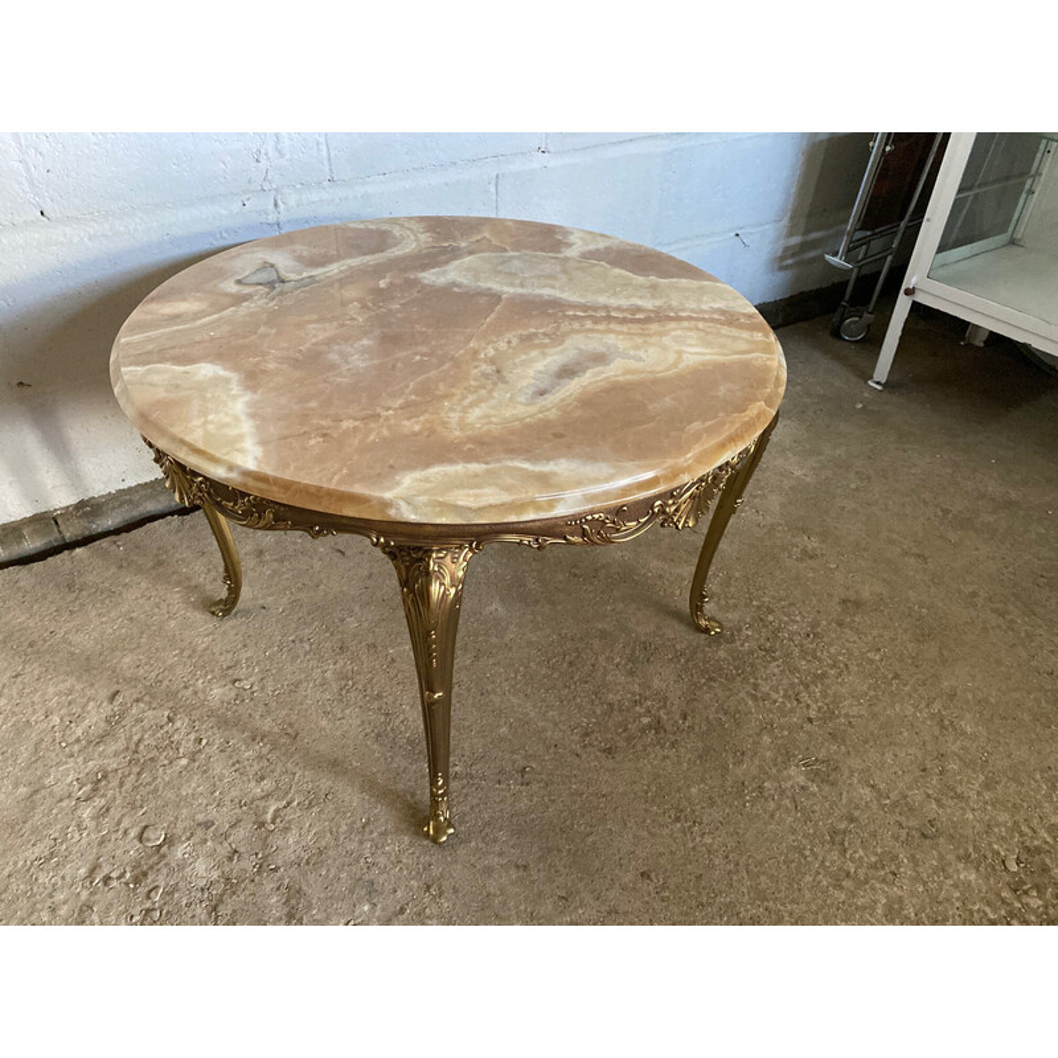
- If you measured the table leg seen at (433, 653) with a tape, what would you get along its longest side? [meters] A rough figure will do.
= 0.3
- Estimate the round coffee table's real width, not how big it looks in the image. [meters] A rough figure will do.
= 0.7
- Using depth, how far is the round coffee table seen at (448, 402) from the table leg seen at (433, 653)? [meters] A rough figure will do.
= 0.3
